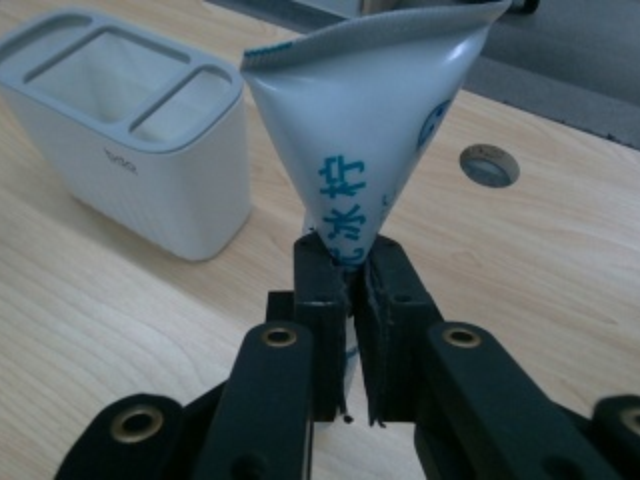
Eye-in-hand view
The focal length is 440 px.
Compute the depth of the surface at x=171, y=125 in camera coordinates. (Unit: centimetres)
The surface at x=171, y=125 sits about 24.6 cm away.

Compute the depth of the surface at x=27, y=167 in camera coordinates. (Unit: centimetres)
The surface at x=27, y=167 sits about 33.8 cm away.

Compute the depth of the surface at x=213, y=195 in camera coordinates. (Unit: centimetres)
The surface at x=213, y=195 sits about 25.4 cm away.

